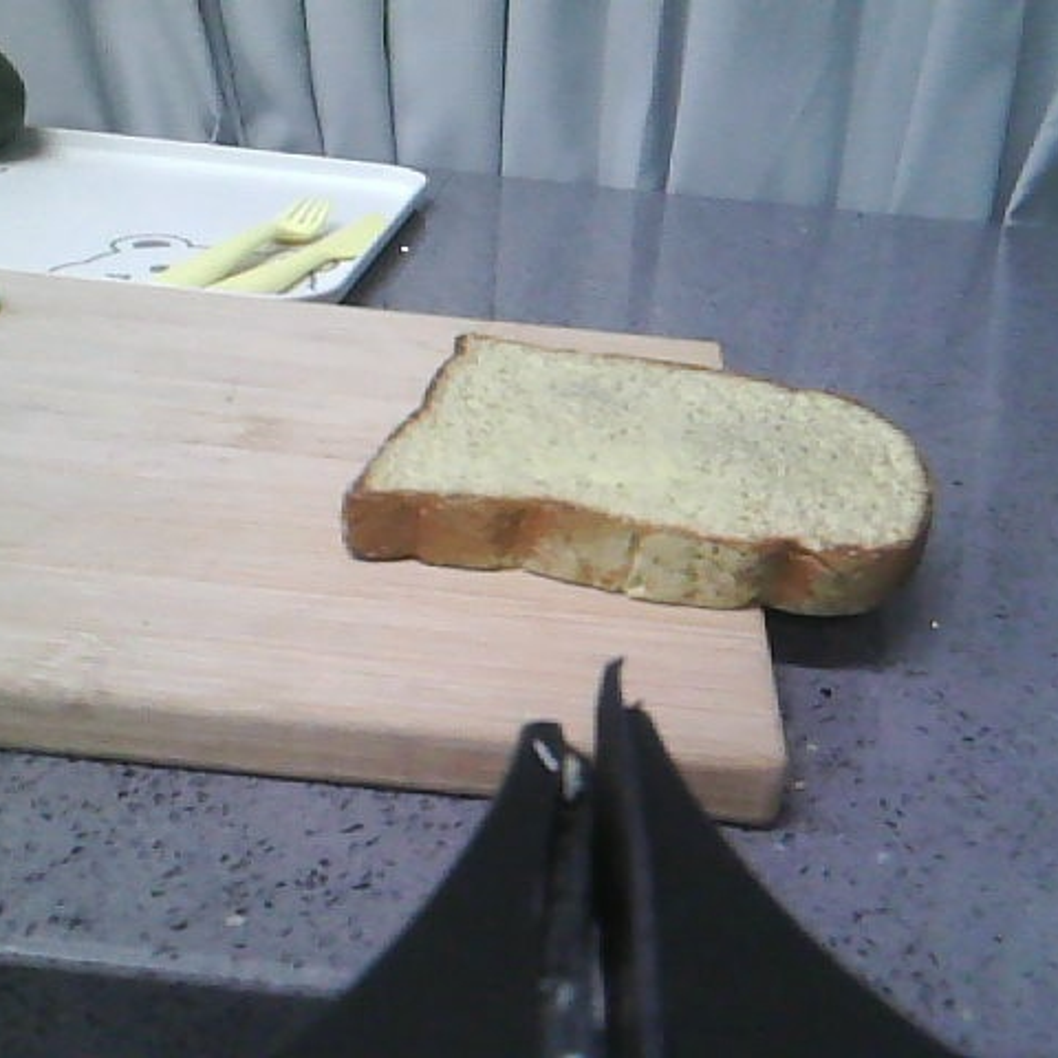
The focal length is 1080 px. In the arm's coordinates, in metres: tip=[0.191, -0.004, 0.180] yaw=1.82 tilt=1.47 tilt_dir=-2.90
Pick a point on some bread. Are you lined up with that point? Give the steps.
Bread: pixel (653, 468)
Where the gripper would land if lowered straight down: below the image
Offset right in the image ≈ 0.020 m
Offset up in the image ≈ 0.162 m
Image right, in the arm's axes = (cos(yaw), sin(yaw)) = (cos(1.82), sin(1.82)) = (-0.247, 0.969)
Image up, in the arm's axes = (-sin(yaw), cos(yaw)) = (-0.969, -0.247)
Move = offset right × image right + offset up × image up = 0.020 × (-0.247, 0.969) + 0.162 × (-0.969, -0.247) = (-0.162, -0.021) m
New position = tip + move = (0.191, -0.004) + (-0.162, -0.021) = (0.029, -0.025) m
Length of the move = √((-0.162)² + (-0.021)²) = 0.163 m
Lined up (within 0.02 m)? 0.163 ≥ 0.02, so no
